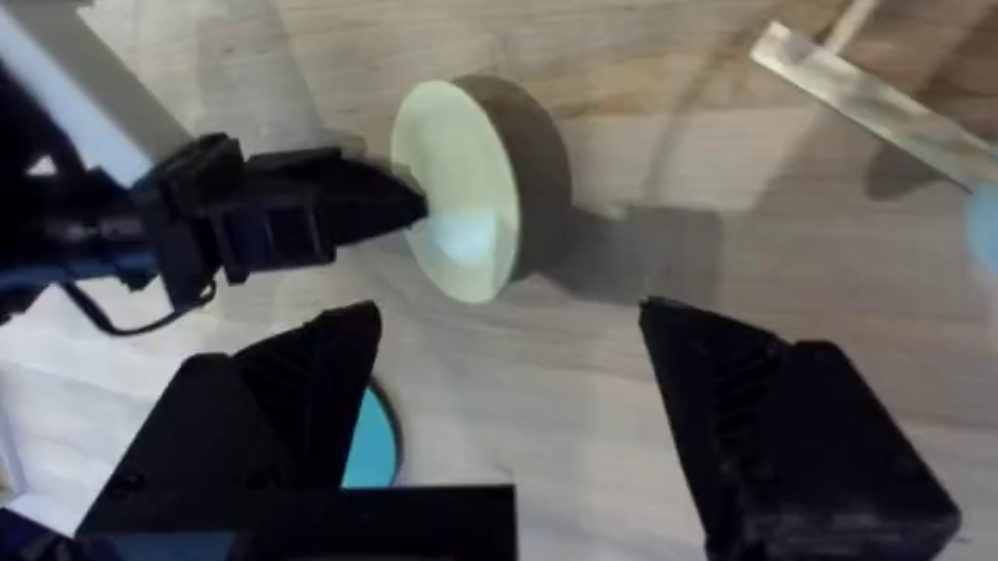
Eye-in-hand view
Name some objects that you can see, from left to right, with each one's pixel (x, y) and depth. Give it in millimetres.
- light blue round object: [375, 454]; 401 mm
- wooden stick: [861, 97]; 217 mm

